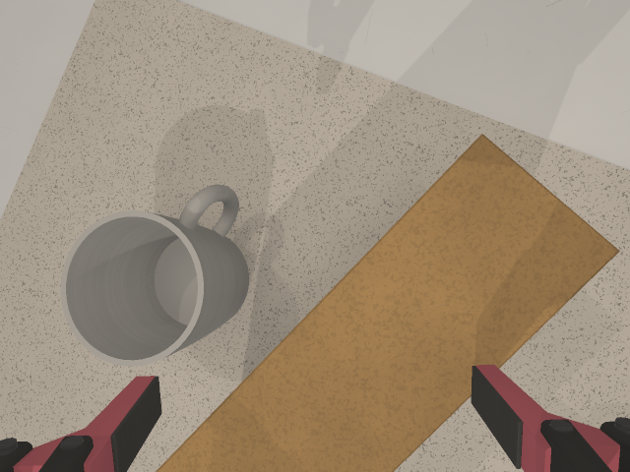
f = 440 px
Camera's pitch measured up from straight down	9 deg
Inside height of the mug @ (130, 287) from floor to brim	8 cm
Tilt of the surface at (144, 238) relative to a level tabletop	87 deg
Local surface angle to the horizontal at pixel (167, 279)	0 deg
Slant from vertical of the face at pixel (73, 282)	0 deg
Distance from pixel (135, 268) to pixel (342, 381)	19 cm
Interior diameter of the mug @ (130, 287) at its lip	7 cm
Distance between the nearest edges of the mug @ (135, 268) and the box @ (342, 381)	4 cm
